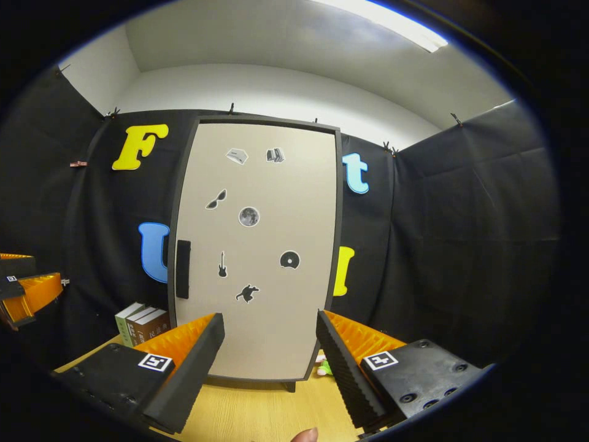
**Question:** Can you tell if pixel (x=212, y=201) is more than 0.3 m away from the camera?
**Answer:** Yep

